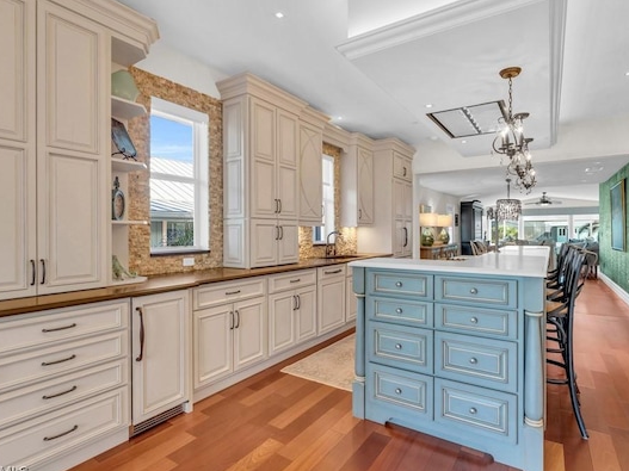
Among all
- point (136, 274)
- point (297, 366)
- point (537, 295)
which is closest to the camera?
point (537, 295)

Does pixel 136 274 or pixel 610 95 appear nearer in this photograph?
pixel 136 274

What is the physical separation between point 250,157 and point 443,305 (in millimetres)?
2293

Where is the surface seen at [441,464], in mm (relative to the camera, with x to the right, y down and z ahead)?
(710, 1280, 1949)

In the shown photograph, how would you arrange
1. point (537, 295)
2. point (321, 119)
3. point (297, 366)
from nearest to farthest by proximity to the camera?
1. point (537, 295)
2. point (297, 366)
3. point (321, 119)

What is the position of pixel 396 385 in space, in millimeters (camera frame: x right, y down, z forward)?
(544, 986, 2295)

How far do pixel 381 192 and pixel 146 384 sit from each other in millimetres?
4473

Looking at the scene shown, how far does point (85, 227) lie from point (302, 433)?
1891mm

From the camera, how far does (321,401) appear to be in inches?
107

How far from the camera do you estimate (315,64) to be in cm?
341

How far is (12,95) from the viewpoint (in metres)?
1.95

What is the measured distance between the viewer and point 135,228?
116 inches

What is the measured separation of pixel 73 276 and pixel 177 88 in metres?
1.93

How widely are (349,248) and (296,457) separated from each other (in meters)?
4.01

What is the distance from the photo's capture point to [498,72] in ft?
9.37

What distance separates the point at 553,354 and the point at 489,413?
2.37m

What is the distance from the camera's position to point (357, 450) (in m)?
2.10

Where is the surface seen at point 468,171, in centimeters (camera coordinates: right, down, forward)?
(284, -119, 634)

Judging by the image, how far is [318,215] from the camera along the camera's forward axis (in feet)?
14.7

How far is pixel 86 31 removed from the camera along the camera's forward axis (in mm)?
2250

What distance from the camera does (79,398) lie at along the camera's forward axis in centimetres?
199

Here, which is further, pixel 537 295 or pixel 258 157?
pixel 258 157

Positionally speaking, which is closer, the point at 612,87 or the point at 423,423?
the point at 423,423
